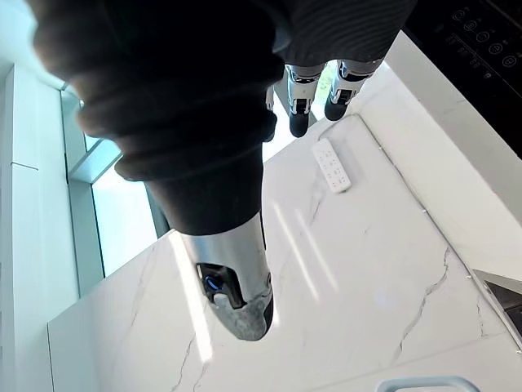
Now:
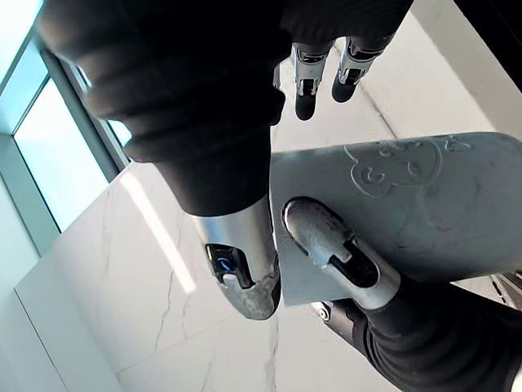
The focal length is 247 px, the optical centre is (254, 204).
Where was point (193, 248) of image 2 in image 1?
hidden
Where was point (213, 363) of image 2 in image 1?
out of view
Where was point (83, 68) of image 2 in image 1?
on the gripper
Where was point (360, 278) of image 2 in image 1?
moved
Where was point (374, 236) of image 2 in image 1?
out of view
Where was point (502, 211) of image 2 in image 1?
out of view
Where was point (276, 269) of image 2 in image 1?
on the gripper
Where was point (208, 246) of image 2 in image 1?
on the gripper
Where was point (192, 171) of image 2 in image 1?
on the gripper
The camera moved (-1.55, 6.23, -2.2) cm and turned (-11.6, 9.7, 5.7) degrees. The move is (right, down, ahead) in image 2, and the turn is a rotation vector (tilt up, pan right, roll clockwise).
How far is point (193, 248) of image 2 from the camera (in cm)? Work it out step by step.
In image 1: hidden, so can't triangulate
Depth ≈ 70.2 cm
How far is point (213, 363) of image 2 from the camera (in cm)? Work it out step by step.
In image 1: out of view, so can't triangulate
Depth ≈ 69.8 cm
